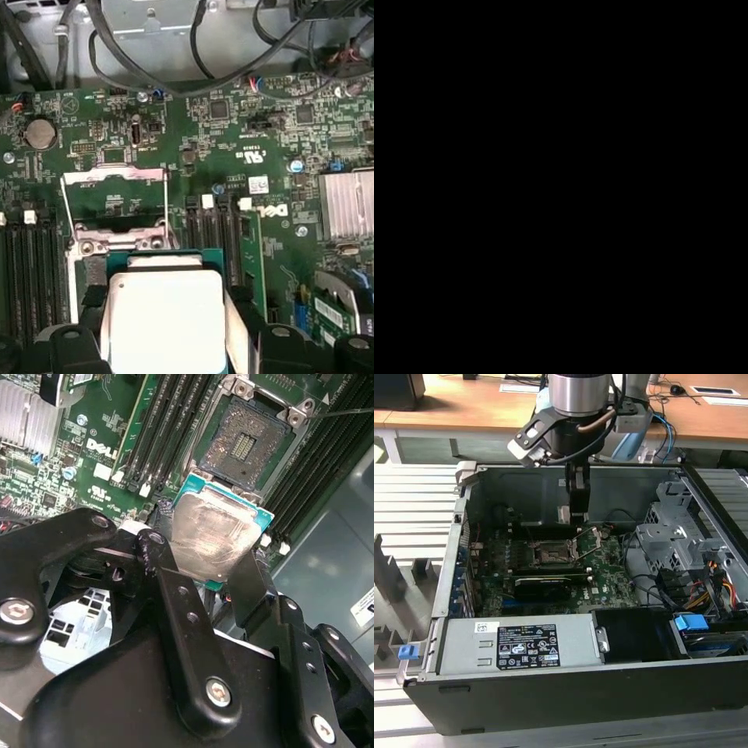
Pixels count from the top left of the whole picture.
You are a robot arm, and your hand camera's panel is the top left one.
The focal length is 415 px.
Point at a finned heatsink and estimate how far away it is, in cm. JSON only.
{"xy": [357, 202], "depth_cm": 26.9}
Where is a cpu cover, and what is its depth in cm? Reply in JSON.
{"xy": [117, 173], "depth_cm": 28.1}
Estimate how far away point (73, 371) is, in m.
0.09
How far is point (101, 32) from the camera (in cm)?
21.9
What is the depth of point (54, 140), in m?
0.28
